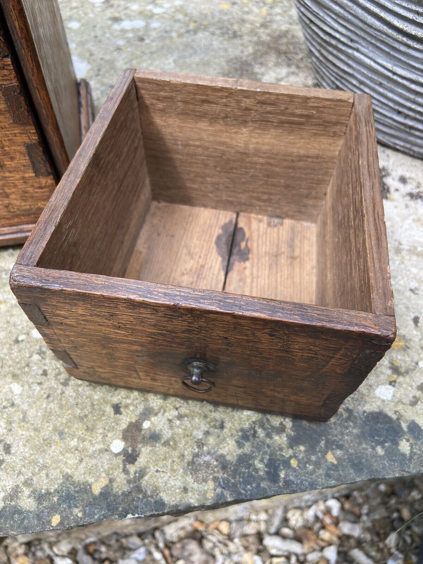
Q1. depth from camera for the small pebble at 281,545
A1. 41.9 cm

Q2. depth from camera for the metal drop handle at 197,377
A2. 32.6 cm

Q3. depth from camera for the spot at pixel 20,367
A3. 39.0 cm

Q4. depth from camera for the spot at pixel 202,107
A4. 40.4 cm

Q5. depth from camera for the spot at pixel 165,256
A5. 43.1 cm

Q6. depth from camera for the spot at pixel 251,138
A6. 41.4 cm

